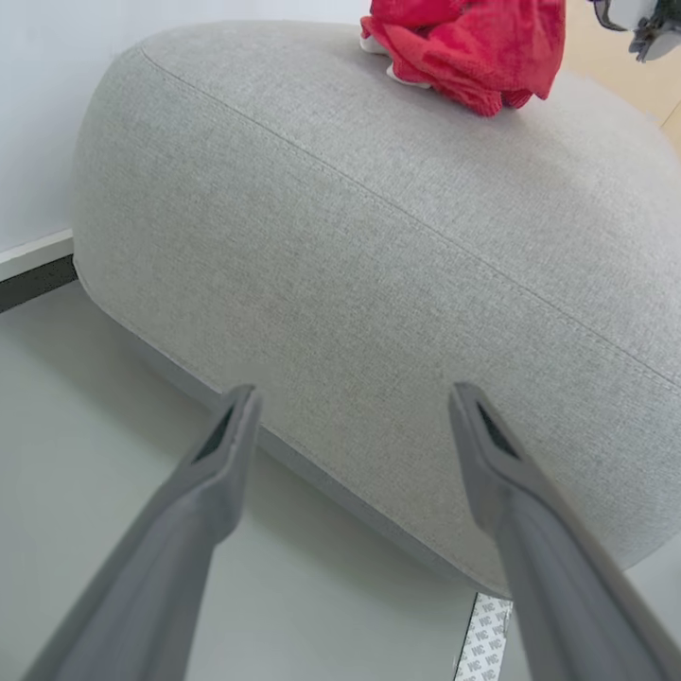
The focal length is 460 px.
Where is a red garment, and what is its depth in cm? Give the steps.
Position in the image: (472, 47)
Edges: (391, 58), (562, 58)
Span in pixels = 562 - 391 = 171 px
True span ≈ 12.5 cm
Distance = focal length · true span / span in pixels = 460 · 12.5 / 171 = 33.6 cm
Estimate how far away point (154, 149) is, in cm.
32.2
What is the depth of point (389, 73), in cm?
36.5
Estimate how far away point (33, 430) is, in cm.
43.2
